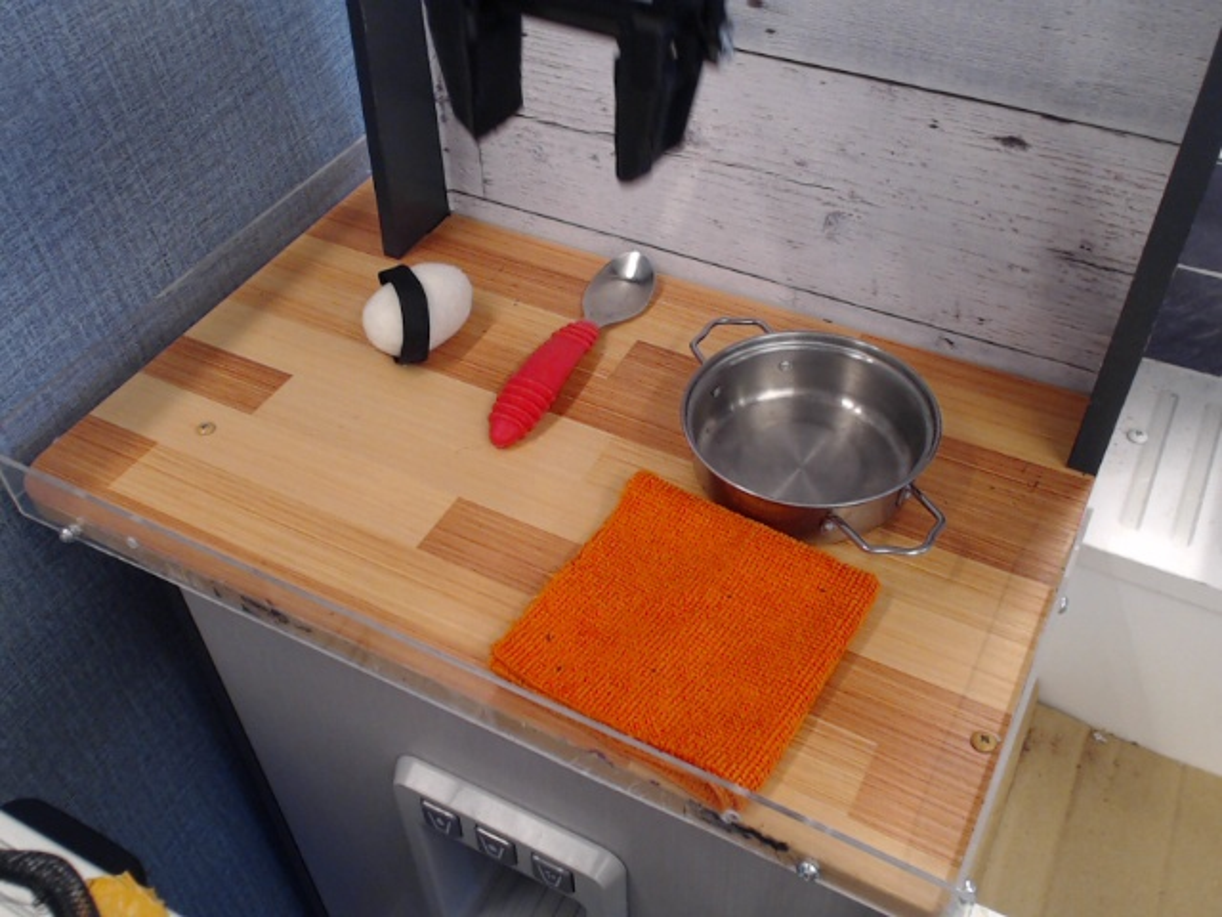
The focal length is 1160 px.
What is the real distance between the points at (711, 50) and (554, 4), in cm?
4.9
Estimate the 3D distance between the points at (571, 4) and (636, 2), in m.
0.019
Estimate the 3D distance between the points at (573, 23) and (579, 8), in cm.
0.5
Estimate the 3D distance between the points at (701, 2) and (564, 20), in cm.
4.3
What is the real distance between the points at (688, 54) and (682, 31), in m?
0.006
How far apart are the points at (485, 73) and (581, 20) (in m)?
0.042
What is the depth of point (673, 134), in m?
0.349
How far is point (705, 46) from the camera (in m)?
0.310
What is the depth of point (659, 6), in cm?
30.6
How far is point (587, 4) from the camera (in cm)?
32.0
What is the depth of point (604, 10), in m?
0.319
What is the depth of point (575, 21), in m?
0.325
